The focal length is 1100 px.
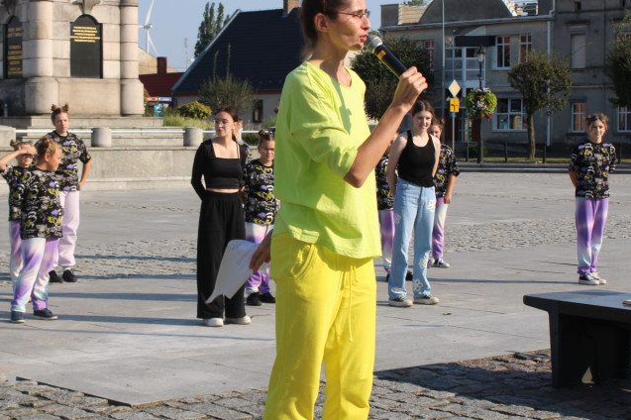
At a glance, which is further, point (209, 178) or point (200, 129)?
point (200, 129)

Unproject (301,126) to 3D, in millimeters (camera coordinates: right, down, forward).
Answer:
(-50, -302, 3970)

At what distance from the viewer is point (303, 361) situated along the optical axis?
399 cm

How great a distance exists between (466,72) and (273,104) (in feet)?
43.3

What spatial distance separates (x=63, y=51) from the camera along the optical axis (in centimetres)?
2627

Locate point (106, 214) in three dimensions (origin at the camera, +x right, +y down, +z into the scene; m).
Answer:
(-3.72, 0.08, 19.41)

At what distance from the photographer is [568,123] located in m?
62.8

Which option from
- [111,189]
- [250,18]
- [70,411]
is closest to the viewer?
[70,411]

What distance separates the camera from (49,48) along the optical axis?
2586cm

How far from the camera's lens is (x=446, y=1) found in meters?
68.9

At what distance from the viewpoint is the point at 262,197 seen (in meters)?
9.81

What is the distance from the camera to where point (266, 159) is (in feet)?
32.7

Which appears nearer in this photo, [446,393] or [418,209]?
[446,393]

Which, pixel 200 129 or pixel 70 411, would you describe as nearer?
pixel 70 411

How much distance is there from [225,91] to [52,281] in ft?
149

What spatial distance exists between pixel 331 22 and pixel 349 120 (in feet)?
1.22

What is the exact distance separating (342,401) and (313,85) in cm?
118

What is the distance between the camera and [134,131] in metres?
27.1

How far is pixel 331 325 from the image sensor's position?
4100mm

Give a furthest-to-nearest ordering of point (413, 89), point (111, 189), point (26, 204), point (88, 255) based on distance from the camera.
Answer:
point (111, 189)
point (88, 255)
point (26, 204)
point (413, 89)

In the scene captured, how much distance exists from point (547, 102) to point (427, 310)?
166ft

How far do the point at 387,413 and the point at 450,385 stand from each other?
32.2 inches

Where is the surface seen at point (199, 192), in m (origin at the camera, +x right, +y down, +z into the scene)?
(-0.99, -0.15, 9.37)
